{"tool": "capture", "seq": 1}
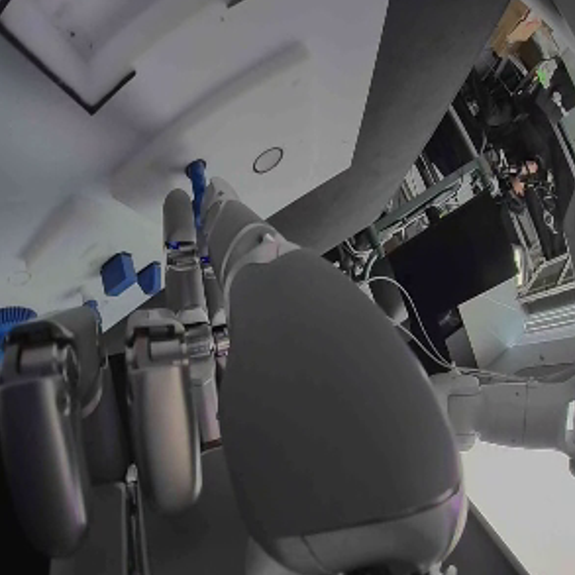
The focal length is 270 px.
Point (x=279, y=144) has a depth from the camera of 16.0 cm.
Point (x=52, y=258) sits 11.8 cm from the camera.
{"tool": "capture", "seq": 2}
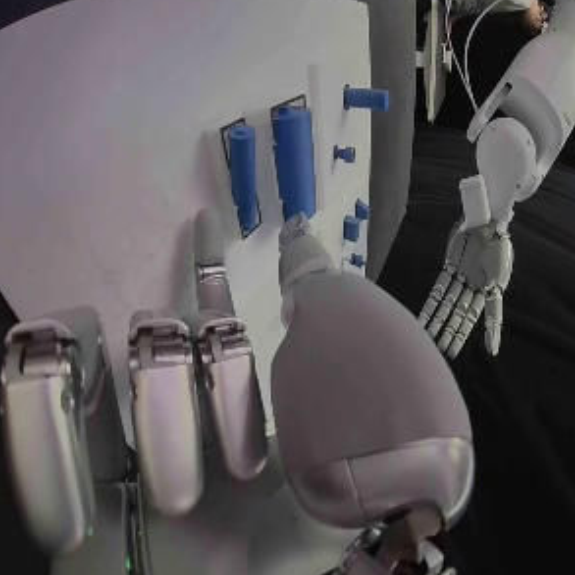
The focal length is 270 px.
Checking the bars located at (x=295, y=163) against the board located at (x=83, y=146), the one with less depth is the board.
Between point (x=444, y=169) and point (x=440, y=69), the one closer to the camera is point (x=440, y=69).
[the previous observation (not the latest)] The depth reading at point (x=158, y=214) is 15.2 cm.
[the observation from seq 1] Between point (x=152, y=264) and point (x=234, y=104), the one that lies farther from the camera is point (x=152, y=264).
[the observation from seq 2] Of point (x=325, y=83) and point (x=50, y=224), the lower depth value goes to point (x=50, y=224).
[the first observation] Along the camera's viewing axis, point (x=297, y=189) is 24.5 cm out.
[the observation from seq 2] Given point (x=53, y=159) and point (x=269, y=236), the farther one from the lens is point (x=269, y=236).
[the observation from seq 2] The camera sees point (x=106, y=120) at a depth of 8.5 cm.
